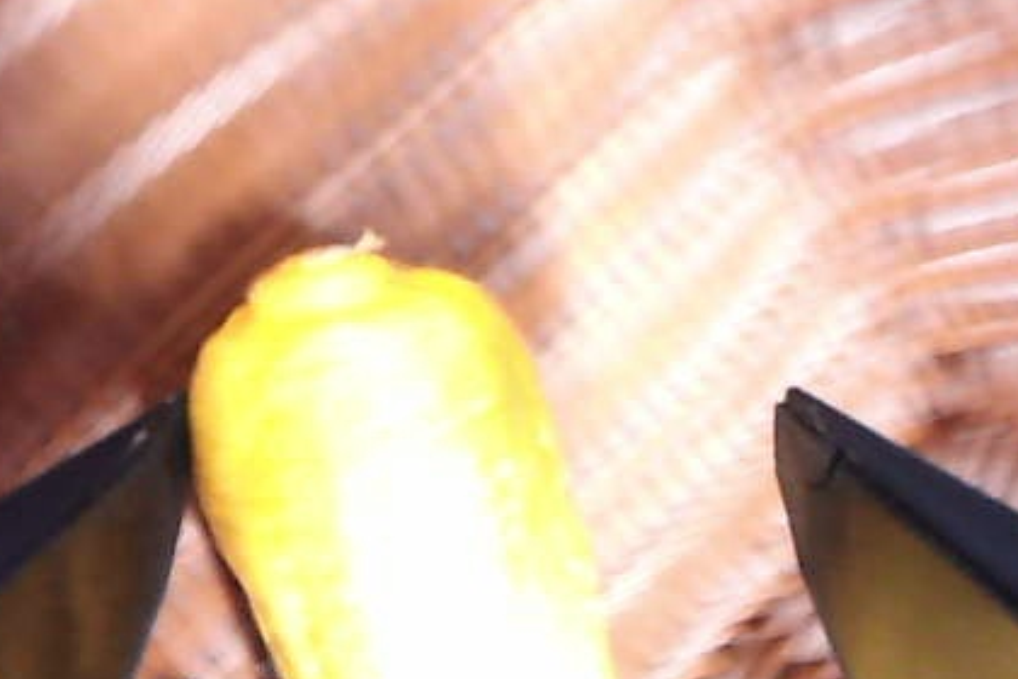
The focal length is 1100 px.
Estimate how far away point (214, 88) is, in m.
0.15
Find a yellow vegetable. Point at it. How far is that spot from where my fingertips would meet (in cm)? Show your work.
Where the fingertips would meet: pixel (485, 430), depth: about 13.3 cm
Yellow vegetable: pixel (396, 522), depth: about 12.5 cm
Forward = object depth - fingertip depth = 12.5 - 13.3 = -0.8 cm
Right of the fingertips: about -1.0 cm
Down from the fingertips: about 0.9 cm
Straight-line distance = sqrt(forward^2 + right^2 + down^2) = sqrt((-0.8)^2 + (-1.0)^2 + 0.9^2) = 1.6 cm
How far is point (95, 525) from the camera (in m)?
0.10
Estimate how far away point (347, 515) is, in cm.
12.3
